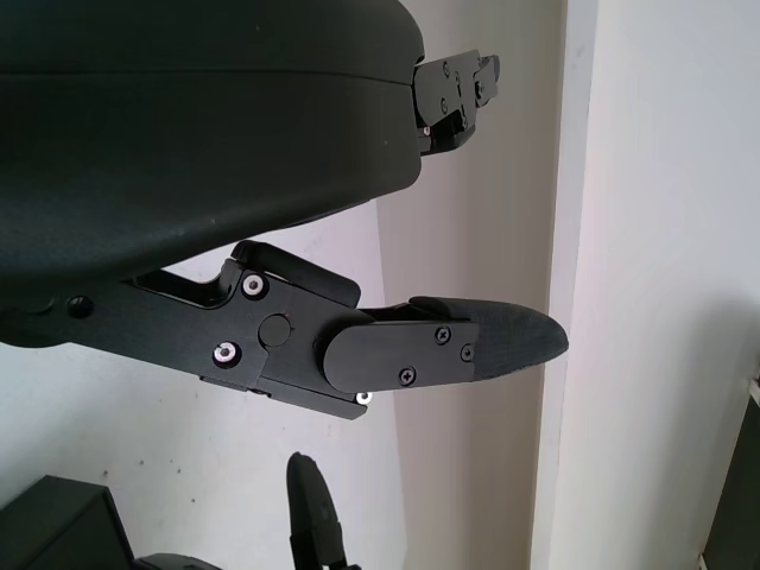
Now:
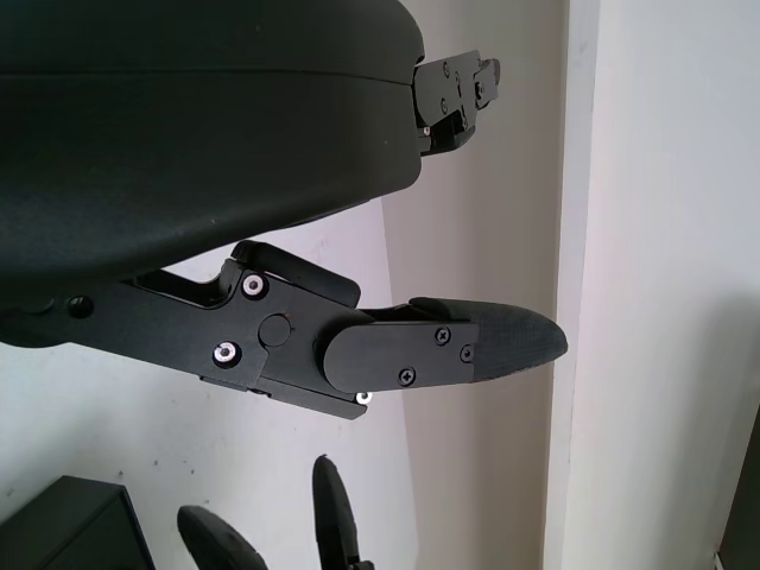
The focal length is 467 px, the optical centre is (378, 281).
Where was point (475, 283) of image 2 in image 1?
[468, 283]
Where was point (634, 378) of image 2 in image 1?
[624, 381]
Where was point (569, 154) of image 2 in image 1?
[563, 157]
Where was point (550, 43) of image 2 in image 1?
[547, 45]
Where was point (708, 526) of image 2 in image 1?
[693, 528]
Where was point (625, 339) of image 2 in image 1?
[616, 342]
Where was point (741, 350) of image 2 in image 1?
[730, 355]
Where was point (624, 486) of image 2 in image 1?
[612, 487]
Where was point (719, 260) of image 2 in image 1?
[710, 265]
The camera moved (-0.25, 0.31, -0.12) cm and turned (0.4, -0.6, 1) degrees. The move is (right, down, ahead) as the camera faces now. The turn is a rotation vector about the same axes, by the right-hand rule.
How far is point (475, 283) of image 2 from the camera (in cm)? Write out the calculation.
Same point in image 1: (468, 283)
Lens distortion: small
With the camera's turn undone = (468, 283) rotated by (-0.4, 0.6, -1) degrees = (473, 285)
Shift in x = 473 - 475 = -2 px, too small to triangulate
Depth ≈ 55.6 cm
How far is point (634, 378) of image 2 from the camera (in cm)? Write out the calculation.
Same point in image 1: (624, 381)
Lens distortion: small
With the camera's turn undone = (624, 381) rotated by (-0.4, 0.6, -1) degrees = (632, 381)
Shift in y = 381 - 378 = 3 px, too small to triangulate
Depth ≈ 52.7 cm
